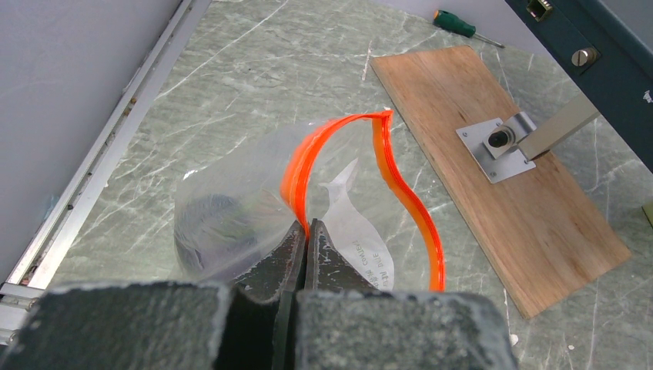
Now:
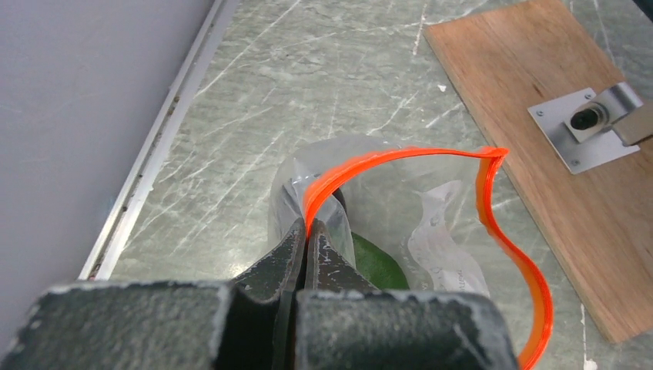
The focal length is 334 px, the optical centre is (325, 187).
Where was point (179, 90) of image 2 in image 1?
[136, 92]
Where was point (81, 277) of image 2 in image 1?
[12, 280]
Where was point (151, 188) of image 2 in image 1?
[105, 184]
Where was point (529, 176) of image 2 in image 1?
[460, 184]
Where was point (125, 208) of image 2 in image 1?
[70, 206]
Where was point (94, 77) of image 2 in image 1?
[53, 64]
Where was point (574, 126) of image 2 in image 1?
[491, 144]
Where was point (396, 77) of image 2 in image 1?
[349, 97]
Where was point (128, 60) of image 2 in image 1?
[89, 54]
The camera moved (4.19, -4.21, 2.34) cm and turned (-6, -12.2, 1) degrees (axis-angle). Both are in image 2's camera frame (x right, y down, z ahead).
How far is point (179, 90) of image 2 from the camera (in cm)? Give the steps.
Same point in image 1: (136, 92)
Lens distortion: small
Without the rotation = (136, 92) rotated by (6, 12.2, -1) degrees = (215, 66)
Shift in x = 215 − 179 = 36 px
Pixels from centre = 215 − 325 = -110 px
Depth = (focal length × move right − pixels from centre × move ahead) ÷ shift = (334 × 4.19 − (-110) × 2.34) ÷ 36 = (1399.46 − (-257.4)) ÷ 36 = 1656.86 ÷ 36 = 46.0 cm
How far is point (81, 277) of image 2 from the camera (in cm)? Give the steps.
Same point in image 1: (12, 280)
Lens distortion: small
Without the rotation = (12, 280) rotated by (6, 12.2, -1) degrees = (131, 236)
Shift in x = 131 − 81 = 50 px
Pixels from centre = 131 − 325 = -194 px
Depth = (focal length × move right − pixels from centre × move ahead) ÷ shift = (334 × 4.19 − (-194) × 2.34) ÷ 50 = (1399.46 − (-453.96)) ÷ 50 = 1853.42 ÷ 50 = 37.1 cm
